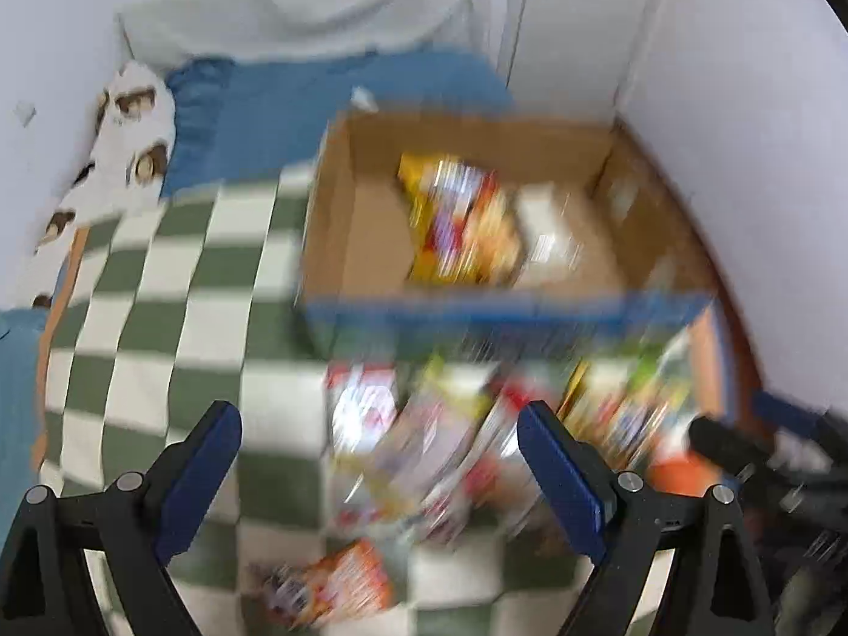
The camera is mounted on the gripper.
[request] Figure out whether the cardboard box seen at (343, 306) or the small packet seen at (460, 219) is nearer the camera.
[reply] The cardboard box is closest.
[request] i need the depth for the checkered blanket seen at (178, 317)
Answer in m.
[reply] The checkered blanket seen at (178, 317) sits about 0.336 m away.
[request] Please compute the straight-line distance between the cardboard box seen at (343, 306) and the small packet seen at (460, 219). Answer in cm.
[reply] Roughly 18.1 cm in a straight line.
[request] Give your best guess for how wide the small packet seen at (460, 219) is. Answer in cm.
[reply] Probably around 10.8 cm.
